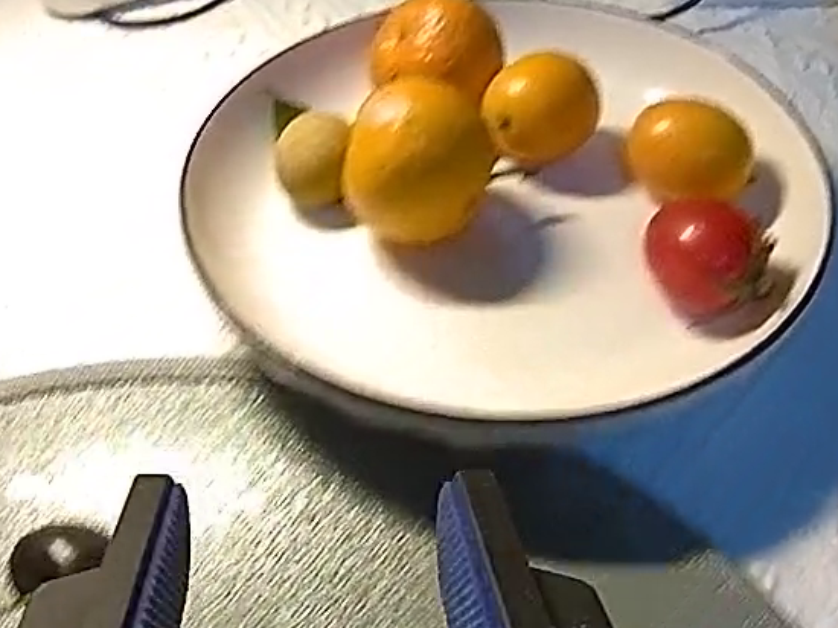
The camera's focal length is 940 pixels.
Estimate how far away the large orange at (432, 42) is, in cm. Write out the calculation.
Actual size ~ 4.0 cm
Edges: (376, 33), (503, 55)
Size in pixels = sqrt((503 - 376)**2 + (55 - 33)**2) = 129 px
Distance = focal length * actual size / size in pixels = 940 * 4.0 / 129 = 29.1 cm
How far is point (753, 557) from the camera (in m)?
0.183
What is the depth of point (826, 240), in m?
0.208
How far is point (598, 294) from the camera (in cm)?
23.9
